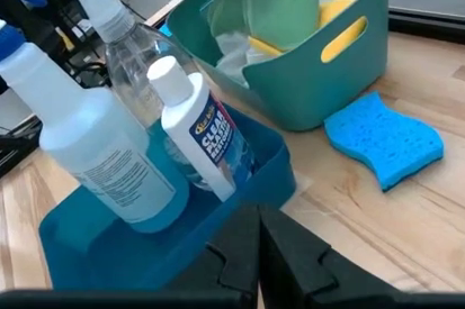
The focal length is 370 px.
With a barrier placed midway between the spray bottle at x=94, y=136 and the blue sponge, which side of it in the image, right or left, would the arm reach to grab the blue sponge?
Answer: right
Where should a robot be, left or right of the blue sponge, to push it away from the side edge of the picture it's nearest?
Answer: right
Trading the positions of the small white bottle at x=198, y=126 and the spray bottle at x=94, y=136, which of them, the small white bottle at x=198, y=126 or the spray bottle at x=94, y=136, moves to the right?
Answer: the spray bottle
